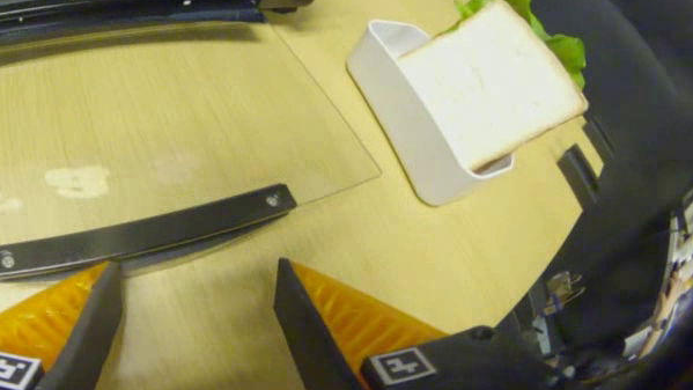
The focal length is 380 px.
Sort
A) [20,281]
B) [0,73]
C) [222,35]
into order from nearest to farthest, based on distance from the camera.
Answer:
[20,281]
[0,73]
[222,35]

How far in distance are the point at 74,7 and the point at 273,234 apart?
0.625ft

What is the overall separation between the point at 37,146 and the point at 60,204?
0.041 metres

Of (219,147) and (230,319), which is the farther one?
(219,147)

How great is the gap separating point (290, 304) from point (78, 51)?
0.213 metres

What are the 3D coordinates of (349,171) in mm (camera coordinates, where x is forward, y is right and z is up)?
(234, 2, 16)

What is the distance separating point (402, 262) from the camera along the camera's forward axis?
21.9 cm

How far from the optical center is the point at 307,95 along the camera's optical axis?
0.823ft

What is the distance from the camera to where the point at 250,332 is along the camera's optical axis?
0.520ft

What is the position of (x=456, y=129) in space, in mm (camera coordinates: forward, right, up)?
(244, 76, 45)

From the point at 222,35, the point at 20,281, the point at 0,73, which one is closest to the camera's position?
the point at 20,281

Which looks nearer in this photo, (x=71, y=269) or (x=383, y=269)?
(x=71, y=269)

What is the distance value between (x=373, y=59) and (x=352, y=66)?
0.087 feet

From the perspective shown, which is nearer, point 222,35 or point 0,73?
point 0,73

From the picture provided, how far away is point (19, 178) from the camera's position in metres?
0.130

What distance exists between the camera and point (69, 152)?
0.151m

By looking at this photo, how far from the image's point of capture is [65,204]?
0.139 meters

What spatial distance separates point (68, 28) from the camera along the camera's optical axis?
15.5 cm

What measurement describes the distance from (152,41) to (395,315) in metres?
0.236

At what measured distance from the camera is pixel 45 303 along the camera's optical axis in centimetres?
9.1

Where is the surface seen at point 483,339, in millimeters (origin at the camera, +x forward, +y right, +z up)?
(95, 42, -47)

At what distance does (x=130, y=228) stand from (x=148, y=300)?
38 millimetres

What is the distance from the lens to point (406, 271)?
0.715 feet
